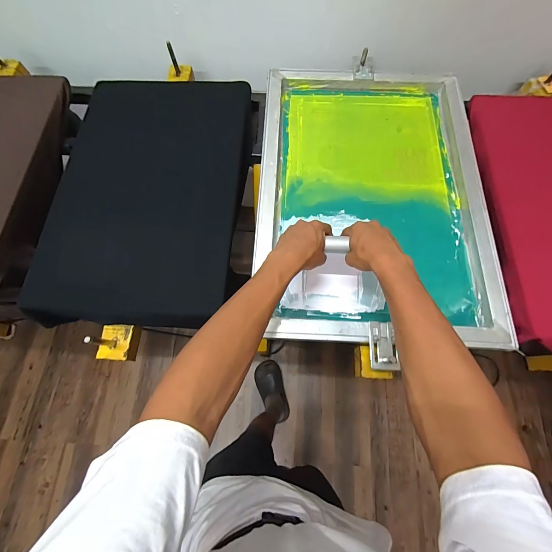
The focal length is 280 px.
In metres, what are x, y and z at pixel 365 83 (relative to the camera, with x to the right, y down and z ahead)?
(0.221, -0.476, 0.688)

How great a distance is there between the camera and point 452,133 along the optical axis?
65.3 cm

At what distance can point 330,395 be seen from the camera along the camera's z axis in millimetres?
1267

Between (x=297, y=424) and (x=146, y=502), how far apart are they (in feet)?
3.915

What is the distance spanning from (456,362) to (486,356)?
1352mm

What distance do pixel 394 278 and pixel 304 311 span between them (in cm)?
21.6

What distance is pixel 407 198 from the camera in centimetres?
60.7

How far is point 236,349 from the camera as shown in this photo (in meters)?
0.276

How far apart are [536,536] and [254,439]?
2.187ft

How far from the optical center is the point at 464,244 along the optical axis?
1.855 ft

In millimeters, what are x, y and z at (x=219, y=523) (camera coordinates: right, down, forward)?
(-85, 370, 417)

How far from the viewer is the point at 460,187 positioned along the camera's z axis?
59.9 centimetres

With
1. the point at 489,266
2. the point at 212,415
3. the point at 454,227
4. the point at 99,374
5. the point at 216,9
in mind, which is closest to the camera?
the point at 212,415

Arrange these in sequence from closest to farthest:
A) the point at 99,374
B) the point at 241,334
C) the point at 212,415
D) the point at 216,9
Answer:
the point at 212,415, the point at 241,334, the point at 216,9, the point at 99,374

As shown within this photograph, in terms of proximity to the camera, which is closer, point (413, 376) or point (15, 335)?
point (413, 376)

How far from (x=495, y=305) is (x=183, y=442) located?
0.555 metres

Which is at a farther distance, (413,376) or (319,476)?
(319,476)

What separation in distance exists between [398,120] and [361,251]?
472mm

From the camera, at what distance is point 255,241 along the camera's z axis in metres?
0.550

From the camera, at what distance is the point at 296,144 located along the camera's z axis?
25.86 inches

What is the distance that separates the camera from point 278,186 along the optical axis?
61.8cm

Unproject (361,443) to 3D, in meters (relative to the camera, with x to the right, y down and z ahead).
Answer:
(0.372, 0.722, 1.204)

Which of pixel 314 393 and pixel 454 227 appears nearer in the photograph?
pixel 454 227
